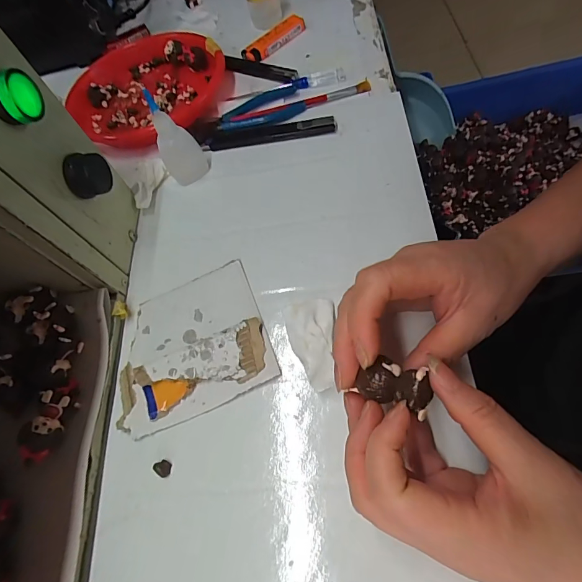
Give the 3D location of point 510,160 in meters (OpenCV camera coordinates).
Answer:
(0.374, -0.222, 0.656)

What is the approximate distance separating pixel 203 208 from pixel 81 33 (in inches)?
12.17

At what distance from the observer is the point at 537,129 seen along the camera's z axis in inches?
30.15

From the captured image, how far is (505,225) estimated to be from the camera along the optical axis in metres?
0.263

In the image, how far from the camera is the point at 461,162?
2.331ft

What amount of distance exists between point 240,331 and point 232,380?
3.5 cm

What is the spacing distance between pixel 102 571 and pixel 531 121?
3.090 feet

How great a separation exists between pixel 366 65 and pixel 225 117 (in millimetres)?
156

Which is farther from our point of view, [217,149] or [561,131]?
[561,131]

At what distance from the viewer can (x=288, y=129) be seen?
14.23 inches

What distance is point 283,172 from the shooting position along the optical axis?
0.351m

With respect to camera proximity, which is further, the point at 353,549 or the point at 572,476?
the point at 353,549

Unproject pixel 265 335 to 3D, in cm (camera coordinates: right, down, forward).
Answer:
(-1.9, 3.3, 28.3)

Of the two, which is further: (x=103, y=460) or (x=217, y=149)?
(x=217, y=149)

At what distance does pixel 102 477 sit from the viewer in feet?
0.861

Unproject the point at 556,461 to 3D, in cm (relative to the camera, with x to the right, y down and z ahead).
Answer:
(11.9, 7.6, 17.3)

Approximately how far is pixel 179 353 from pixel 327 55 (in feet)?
1.150

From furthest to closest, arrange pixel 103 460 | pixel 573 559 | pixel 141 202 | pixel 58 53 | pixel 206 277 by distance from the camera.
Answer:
pixel 58 53 → pixel 141 202 → pixel 206 277 → pixel 103 460 → pixel 573 559

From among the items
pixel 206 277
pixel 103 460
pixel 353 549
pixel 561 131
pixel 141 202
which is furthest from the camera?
pixel 561 131

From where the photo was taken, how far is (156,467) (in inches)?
9.99

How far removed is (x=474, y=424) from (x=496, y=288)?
0.076 m

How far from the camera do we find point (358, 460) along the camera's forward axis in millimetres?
192

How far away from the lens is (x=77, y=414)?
0.268 metres
